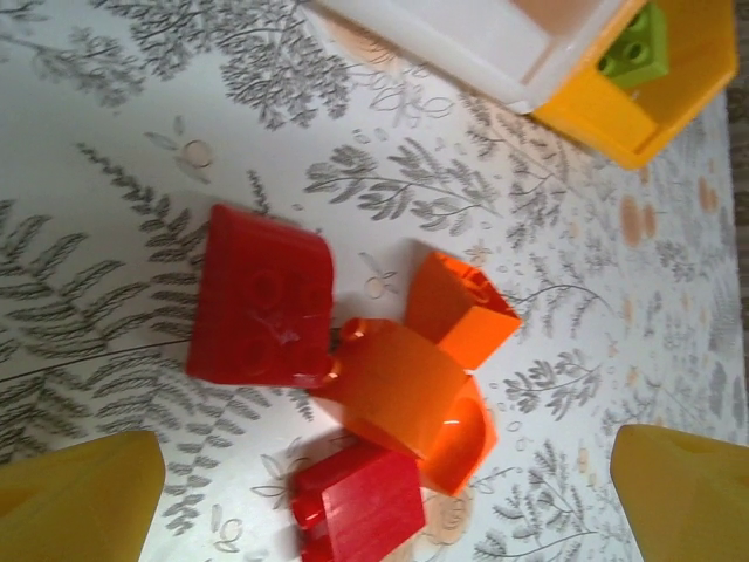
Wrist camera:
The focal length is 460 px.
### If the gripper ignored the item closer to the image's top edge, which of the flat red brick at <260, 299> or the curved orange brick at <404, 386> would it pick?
the curved orange brick

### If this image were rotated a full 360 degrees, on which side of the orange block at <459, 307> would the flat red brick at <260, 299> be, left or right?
left

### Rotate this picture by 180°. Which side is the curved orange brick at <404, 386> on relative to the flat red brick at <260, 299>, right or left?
left

